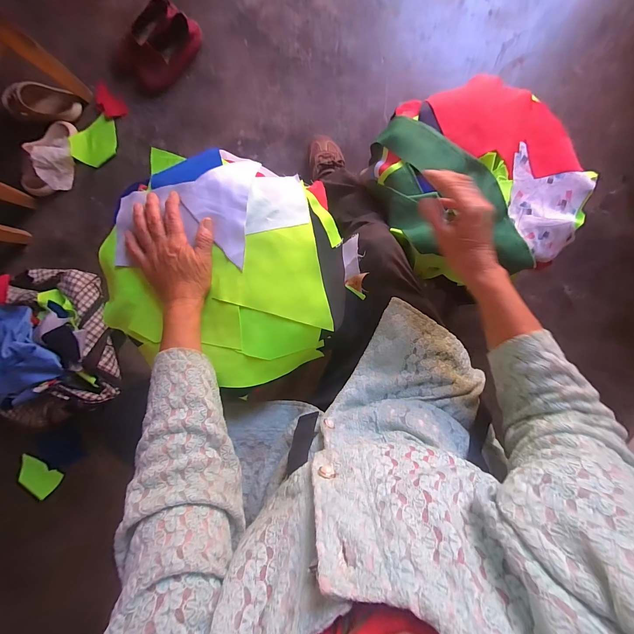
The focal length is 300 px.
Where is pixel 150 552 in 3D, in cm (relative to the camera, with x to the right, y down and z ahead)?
(-13.7, 19.4, 25.1)

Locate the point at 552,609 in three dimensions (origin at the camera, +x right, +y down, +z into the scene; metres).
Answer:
(0.120, 0.150, 0.155)

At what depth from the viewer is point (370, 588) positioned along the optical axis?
0.611ft

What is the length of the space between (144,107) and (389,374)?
0.99m

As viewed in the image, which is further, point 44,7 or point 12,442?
point 12,442

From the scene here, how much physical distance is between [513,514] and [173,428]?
1.008 ft

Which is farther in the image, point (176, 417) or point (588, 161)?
point (588, 161)

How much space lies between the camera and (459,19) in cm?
81.7

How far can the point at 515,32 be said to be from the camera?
81.2 cm

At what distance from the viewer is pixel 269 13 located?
0.83 m

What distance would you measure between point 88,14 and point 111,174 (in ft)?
1.24

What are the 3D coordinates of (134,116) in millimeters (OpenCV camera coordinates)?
(-518, -569, 865)

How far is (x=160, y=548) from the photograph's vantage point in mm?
250

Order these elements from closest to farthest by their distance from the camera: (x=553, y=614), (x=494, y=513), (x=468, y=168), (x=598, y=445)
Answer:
(x=553, y=614) → (x=494, y=513) → (x=598, y=445) → (x=468, y=168)

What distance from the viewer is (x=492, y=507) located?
219mm

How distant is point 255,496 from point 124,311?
1.062ft

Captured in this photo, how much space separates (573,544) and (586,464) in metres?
0.10

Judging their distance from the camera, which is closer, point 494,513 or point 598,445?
point 494,513

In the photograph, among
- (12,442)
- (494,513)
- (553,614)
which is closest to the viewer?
(553,614)

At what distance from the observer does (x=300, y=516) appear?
0.27 meters

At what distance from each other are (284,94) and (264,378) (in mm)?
821

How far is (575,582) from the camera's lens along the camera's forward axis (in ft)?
0.53

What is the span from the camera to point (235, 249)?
412 mm
